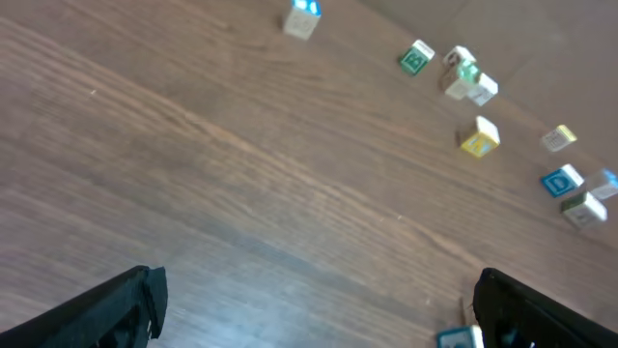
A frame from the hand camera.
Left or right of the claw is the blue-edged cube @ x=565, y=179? Right
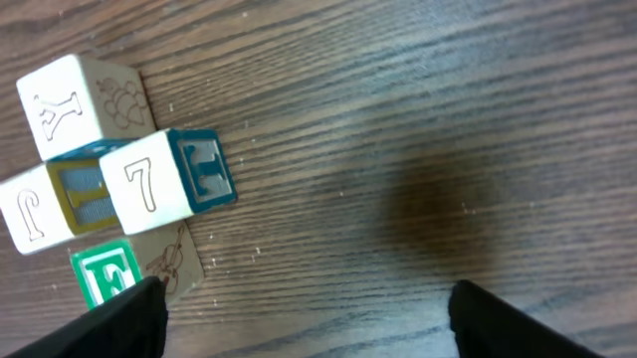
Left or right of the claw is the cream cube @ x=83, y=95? Left
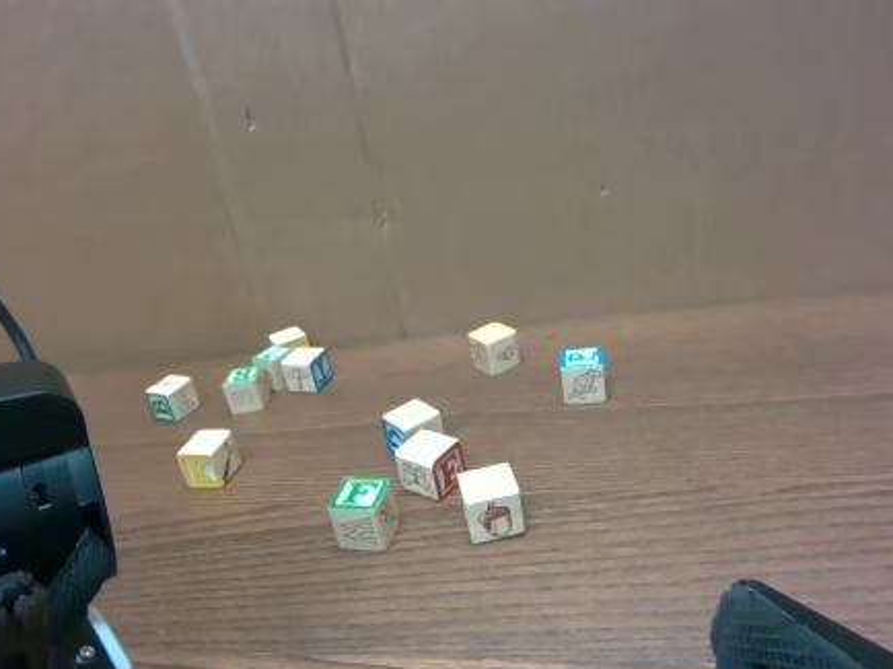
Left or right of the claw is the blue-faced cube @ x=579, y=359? Right
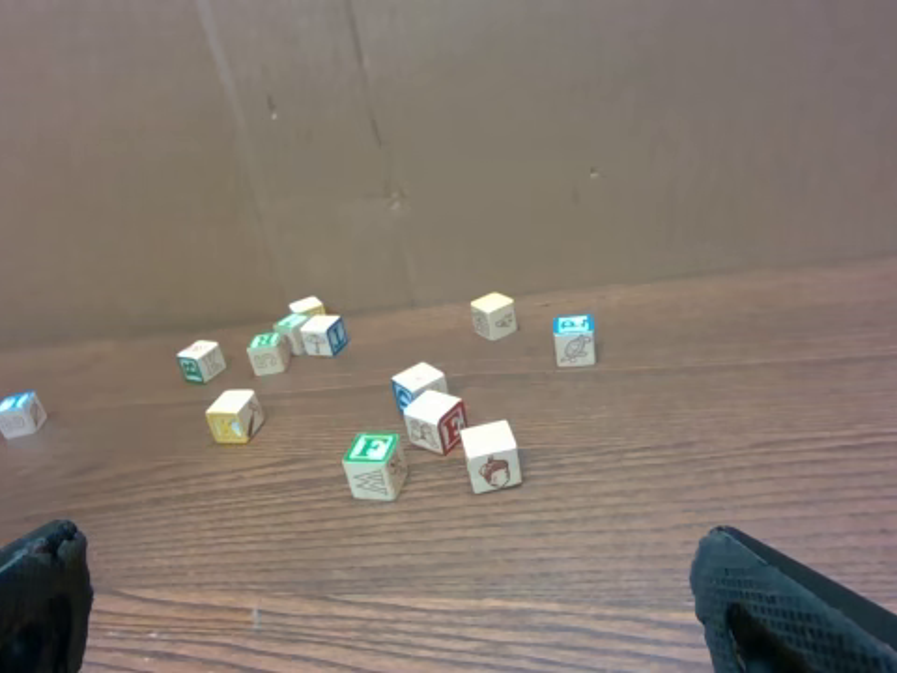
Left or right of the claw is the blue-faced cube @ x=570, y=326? Right
